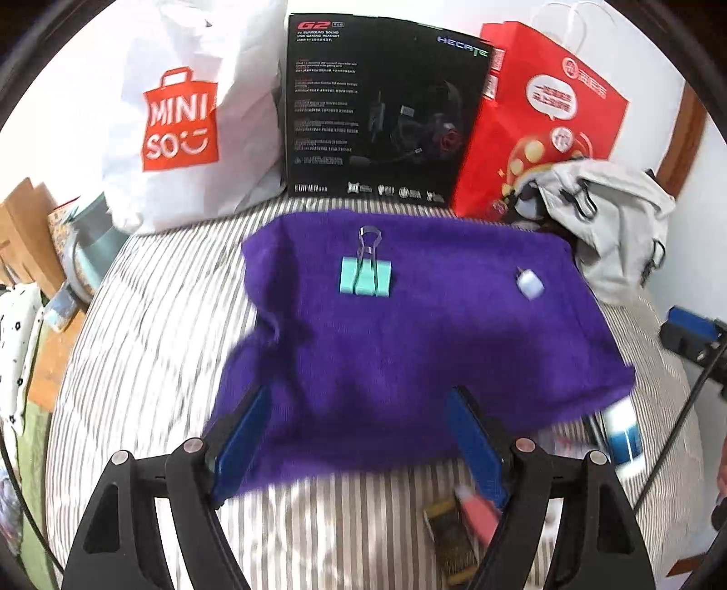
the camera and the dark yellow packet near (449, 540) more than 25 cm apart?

No

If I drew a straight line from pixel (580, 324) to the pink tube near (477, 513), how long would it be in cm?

22.8

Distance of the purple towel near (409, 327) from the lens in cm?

22.3

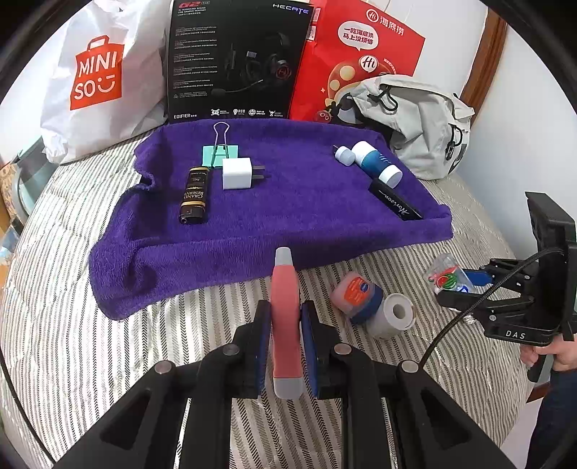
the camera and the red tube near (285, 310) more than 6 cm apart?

Yes

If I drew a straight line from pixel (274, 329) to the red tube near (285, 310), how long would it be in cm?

1.2

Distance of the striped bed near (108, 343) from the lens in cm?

11.4

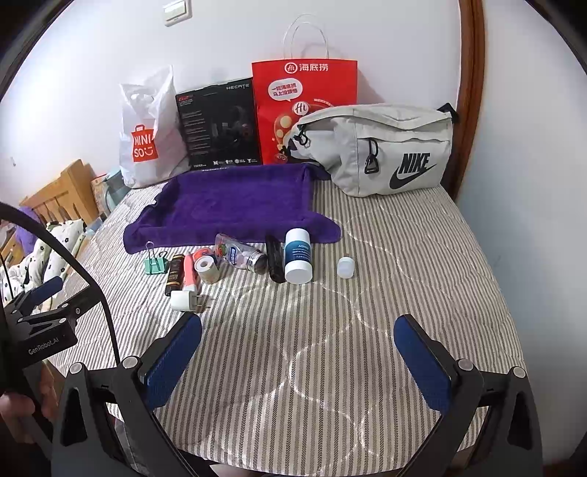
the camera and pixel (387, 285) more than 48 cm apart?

No

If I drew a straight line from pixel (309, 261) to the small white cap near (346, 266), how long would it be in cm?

5.1

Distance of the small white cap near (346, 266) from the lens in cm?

29.8

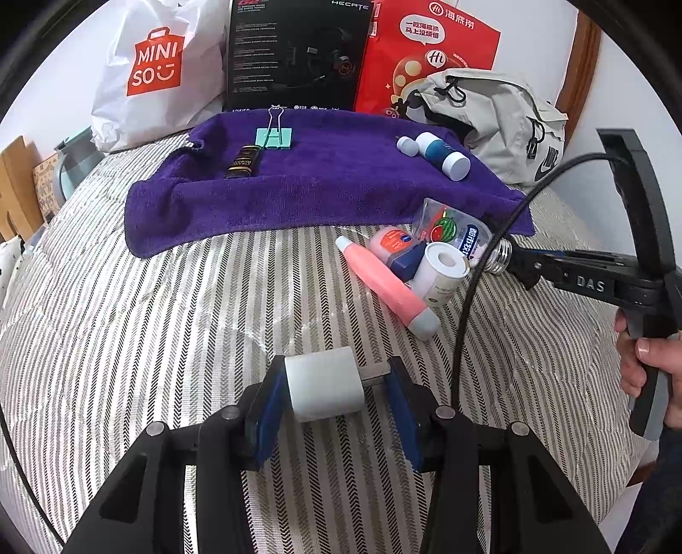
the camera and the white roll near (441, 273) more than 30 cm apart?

No

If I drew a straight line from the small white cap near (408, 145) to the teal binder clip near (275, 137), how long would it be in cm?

16.5

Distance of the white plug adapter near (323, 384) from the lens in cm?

9.7

